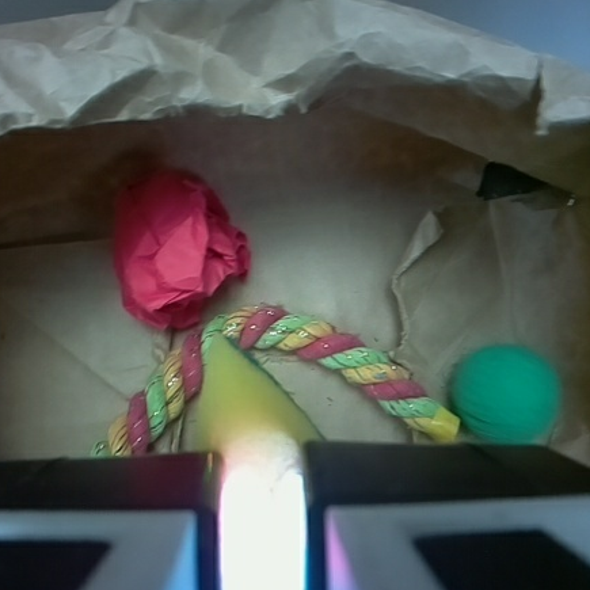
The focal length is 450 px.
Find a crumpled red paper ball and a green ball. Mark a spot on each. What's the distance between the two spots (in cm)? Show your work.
Crumpled red paper ball: pixel (175, 247), depth ≈ 14.7 cm
Green ball: pixel (505, 391), depth ≈ 16.8 cm
Difference across the image ≈ 13.3 cm
Depth difference = 16.8 − 14.7 = 2.1 cm
Straight-line distance = √(difference across the image² + depth difference²) = √(13.3² + 2.1²) = 13.5 cm
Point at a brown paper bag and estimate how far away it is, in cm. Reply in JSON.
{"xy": [239, 61], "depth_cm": 10.3}
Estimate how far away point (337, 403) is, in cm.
19.6
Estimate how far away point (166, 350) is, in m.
0.194
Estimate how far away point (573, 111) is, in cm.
8.1
